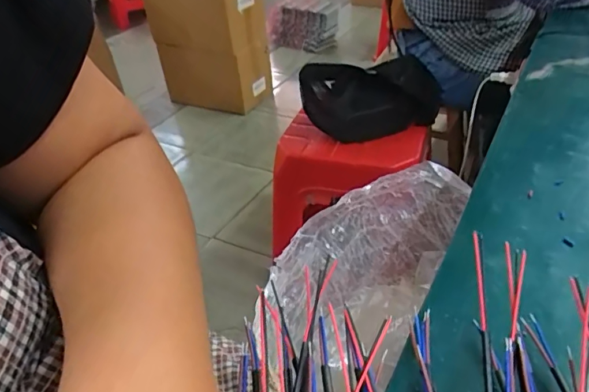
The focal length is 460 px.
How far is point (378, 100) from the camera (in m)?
0.851
